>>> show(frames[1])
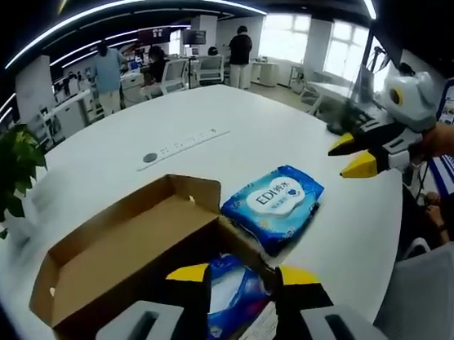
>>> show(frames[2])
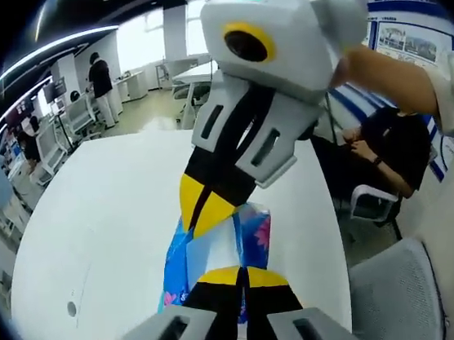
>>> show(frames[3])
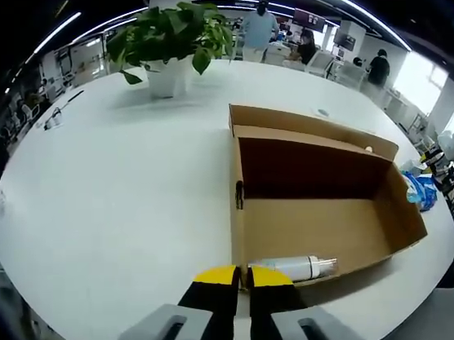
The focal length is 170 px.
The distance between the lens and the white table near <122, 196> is 23.8cm.
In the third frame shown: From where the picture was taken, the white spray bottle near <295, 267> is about 15.1cm away.
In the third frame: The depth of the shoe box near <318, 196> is 24.8cm.
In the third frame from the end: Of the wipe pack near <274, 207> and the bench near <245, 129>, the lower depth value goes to the wipe pack.
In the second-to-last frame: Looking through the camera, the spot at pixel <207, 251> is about 11.9cm away.
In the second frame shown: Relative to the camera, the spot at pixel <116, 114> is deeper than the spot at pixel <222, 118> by 254.7cm.
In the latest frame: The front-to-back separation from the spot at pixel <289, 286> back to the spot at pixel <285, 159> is 13.2cm.
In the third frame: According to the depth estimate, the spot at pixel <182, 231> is 20.8cm from the camera.
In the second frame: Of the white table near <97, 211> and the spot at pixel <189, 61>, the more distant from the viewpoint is the spot at pixel <189, 61>.
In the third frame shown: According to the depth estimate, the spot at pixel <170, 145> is 31.7cm from the camera.
